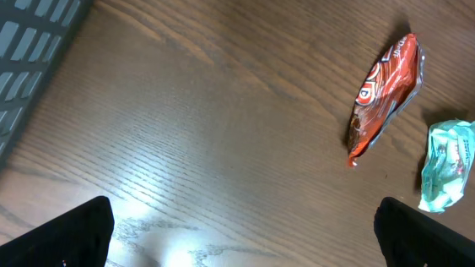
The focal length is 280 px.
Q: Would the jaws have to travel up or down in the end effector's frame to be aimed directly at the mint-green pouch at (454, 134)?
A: It's down.
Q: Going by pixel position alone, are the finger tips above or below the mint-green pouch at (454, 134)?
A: The finger tips appear below the mint-green pouch at (454, 134) in the image.
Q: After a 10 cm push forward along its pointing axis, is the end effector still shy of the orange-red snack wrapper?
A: yes
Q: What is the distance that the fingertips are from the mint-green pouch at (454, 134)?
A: 33.0 cm from the fingertips.
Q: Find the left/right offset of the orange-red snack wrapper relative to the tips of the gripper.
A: 17.2 cm right, approximately.
